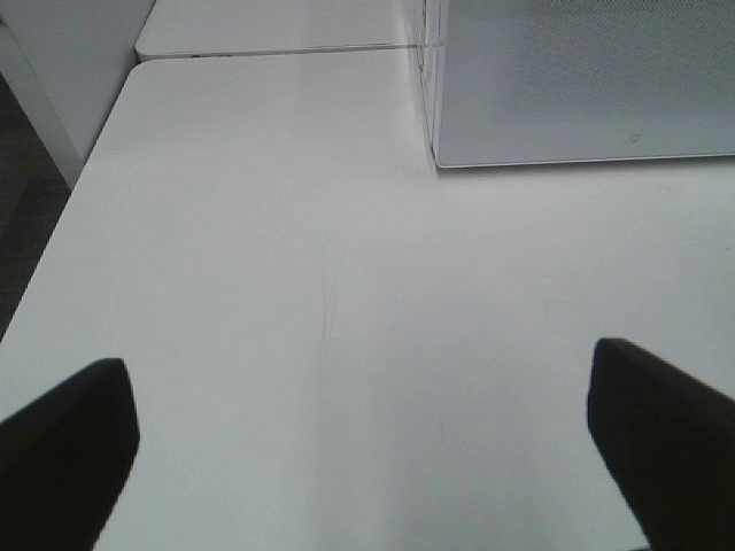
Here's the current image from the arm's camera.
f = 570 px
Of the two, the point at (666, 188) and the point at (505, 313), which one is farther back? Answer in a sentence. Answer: Looking at the point at (666, 188) and the point at (505, 313), the one further back is the point at (666, 188).
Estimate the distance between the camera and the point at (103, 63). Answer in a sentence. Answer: The point at (103, 63) appears at a camera distance of 659 mm.
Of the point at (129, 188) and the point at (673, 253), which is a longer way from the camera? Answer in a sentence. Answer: Depth comparison of the point at (129, 188) and the point at (673, 253): the farther is the point at (129, 188).
